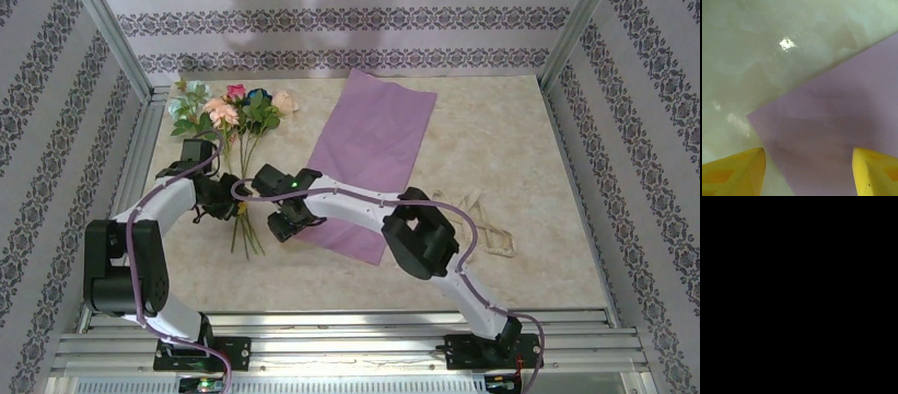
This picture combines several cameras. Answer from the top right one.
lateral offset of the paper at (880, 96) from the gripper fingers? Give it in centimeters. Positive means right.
3.8
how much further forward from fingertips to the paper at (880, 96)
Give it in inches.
0.6
